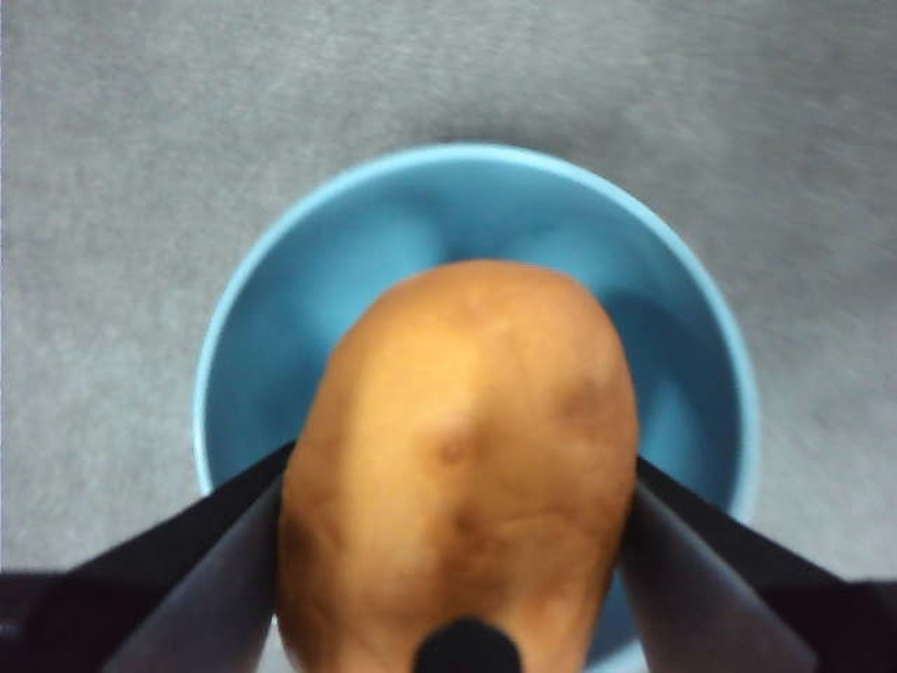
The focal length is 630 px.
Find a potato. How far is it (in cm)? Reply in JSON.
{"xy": [459, 480], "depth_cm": 8.3}
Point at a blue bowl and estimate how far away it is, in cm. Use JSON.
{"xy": [412, 211], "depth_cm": 15.0}
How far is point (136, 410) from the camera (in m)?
0.200
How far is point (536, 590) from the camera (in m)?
0.086
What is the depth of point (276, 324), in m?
0.154
